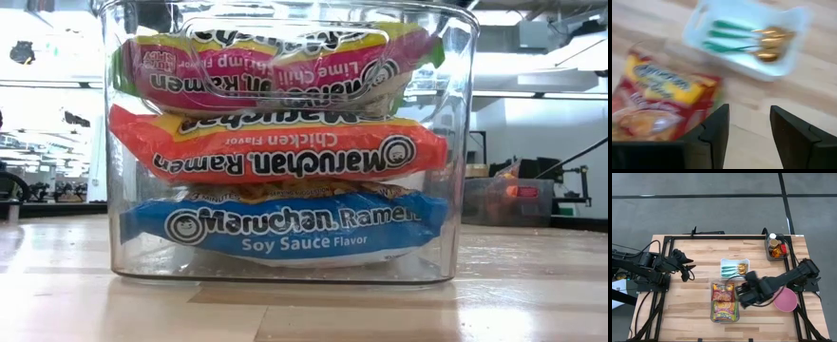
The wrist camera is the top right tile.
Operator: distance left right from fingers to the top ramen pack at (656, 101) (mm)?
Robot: 117 mm to the left.
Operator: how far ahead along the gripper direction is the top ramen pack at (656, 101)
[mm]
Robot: 86 mm.
